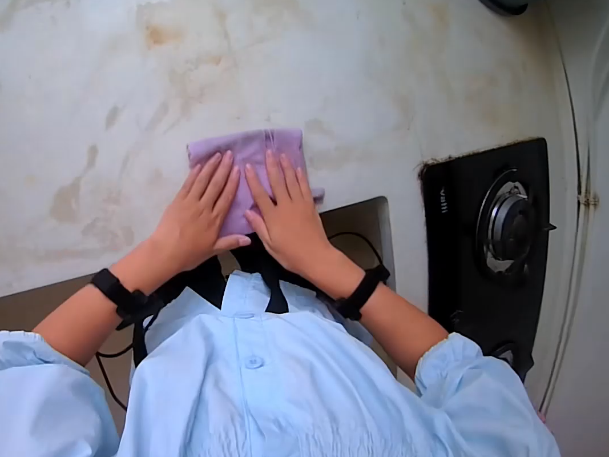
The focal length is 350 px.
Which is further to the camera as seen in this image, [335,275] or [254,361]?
[335,275]

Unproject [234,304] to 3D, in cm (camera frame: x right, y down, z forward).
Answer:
(-8.2, 9.1, 40.7)

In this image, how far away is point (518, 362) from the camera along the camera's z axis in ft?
2.599

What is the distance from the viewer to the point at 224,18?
423 mm

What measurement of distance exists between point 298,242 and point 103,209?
26.6 cm

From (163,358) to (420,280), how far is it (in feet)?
1.512

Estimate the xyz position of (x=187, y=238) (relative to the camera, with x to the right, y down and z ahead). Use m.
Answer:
(-0.135, 0.012, 0.390)

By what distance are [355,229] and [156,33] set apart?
1.675 ft

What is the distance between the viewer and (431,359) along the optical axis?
34.6 cm

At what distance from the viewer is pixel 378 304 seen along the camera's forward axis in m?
0.405

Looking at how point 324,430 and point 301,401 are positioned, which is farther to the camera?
point 301,401

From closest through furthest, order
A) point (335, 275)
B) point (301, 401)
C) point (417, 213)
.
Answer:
point (301, 401), point (335, 275), point (417, 213)

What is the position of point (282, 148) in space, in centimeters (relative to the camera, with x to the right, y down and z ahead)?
(-2.7, -10.9, 46.9)

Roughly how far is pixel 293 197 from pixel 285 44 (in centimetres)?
22.4

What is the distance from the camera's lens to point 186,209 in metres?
0.417

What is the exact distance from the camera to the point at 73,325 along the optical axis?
0.917 feet

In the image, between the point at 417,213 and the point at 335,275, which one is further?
the point at 417,213

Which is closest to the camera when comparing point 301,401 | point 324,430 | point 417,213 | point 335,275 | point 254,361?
point 324,430

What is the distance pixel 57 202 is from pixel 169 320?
231 millimetres

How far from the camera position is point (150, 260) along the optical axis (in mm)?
351

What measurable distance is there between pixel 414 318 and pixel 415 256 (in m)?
0.206

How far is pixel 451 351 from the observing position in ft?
1.107

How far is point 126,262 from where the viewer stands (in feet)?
1.116
